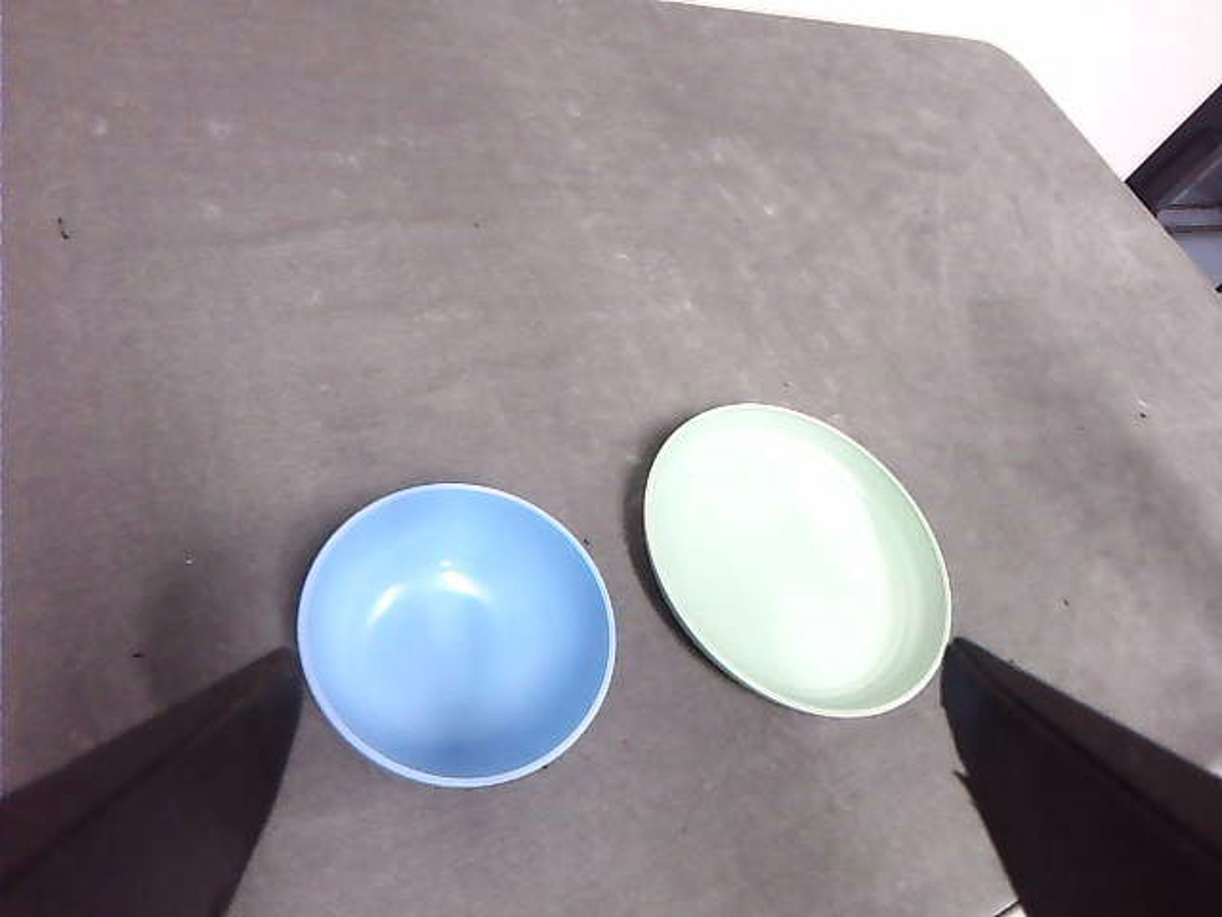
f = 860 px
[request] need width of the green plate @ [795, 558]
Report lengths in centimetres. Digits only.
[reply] 19.8
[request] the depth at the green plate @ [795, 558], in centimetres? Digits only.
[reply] 52.2
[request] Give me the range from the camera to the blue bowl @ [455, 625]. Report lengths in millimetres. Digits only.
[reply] 420
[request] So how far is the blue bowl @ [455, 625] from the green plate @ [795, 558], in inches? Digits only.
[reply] 8.3
